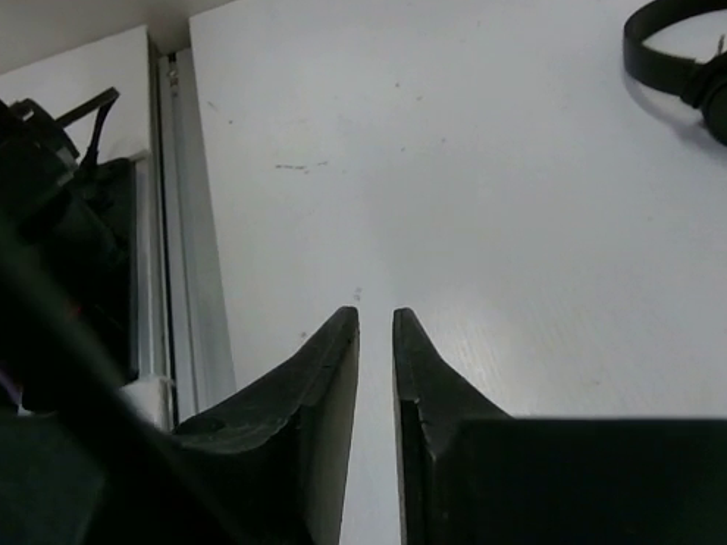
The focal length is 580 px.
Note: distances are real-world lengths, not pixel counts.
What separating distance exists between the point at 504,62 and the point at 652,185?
15.8cm

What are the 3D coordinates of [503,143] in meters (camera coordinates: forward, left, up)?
(0.388, -0.096, 0.089)

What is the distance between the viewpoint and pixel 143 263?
0.40 meters

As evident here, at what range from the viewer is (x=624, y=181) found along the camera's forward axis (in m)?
0.35

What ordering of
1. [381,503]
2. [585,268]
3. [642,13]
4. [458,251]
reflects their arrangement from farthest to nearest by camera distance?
[642,13]
[458,251]
[585,268]
[381,503]

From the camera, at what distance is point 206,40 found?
1.786 feet

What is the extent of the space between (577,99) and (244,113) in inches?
10.23

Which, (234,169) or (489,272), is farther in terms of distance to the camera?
(234,169)

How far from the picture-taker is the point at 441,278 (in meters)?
0.34

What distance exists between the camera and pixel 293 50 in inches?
19.78

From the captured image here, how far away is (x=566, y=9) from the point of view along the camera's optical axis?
1.473ft

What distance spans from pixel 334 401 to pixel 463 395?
0.02 meters

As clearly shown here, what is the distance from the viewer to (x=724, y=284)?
29.6 centimetres

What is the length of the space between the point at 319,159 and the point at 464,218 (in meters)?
0.12

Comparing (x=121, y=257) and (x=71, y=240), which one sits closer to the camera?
(x=71, y=240)

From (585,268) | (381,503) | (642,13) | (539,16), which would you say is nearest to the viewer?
(381,503)

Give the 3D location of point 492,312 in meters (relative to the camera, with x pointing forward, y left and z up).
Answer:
(0.321, -0.073, -0.022)

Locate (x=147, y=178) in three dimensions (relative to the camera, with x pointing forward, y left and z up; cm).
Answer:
(44.5, 16.4, 7.2)

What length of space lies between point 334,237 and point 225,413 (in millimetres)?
299

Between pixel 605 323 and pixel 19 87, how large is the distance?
1.871ft

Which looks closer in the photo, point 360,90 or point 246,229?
point 246,229

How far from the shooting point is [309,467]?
7.7 cm

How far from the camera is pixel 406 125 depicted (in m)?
0.42
